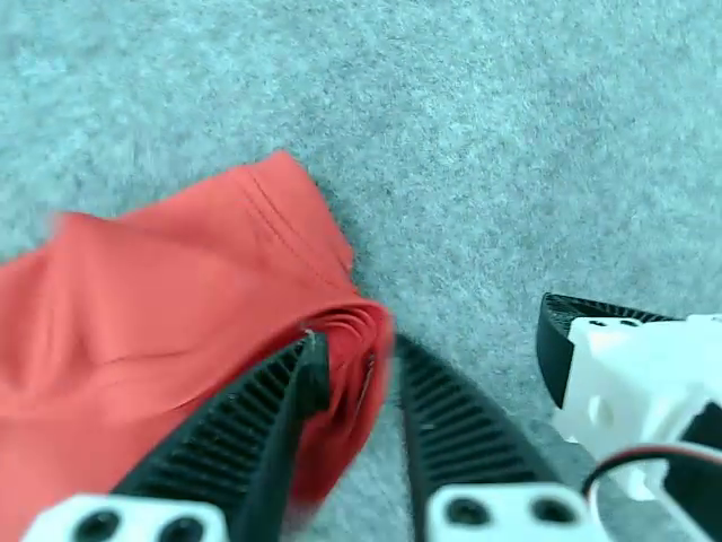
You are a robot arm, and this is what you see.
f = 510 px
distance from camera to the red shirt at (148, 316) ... 0.176 metres.
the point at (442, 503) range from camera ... 0.074 metres.
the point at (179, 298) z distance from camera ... 0.179 metres.
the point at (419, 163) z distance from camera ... 0.258 metres.
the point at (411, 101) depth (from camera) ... 0.268 metres.
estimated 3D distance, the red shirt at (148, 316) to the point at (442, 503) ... 0.132 metres.
